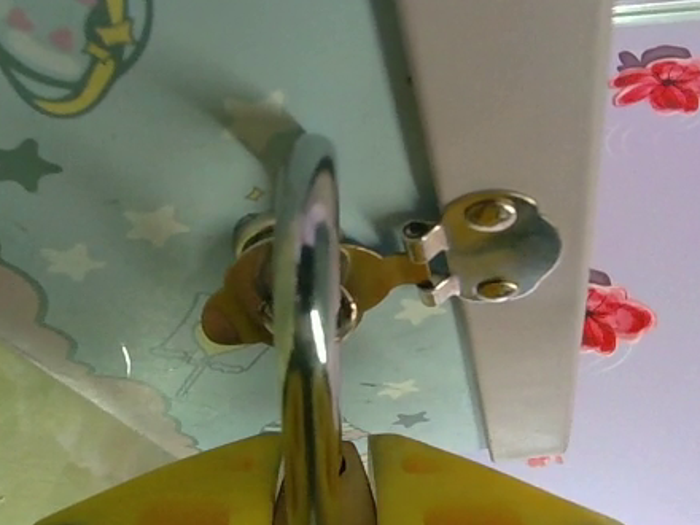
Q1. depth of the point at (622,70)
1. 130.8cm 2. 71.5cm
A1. 2

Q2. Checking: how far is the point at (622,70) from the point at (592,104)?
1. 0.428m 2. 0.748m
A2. 2

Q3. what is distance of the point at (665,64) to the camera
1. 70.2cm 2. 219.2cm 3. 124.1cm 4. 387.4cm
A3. 1

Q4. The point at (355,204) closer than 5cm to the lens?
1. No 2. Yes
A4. 1

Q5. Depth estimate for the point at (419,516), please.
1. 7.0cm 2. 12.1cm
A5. 1

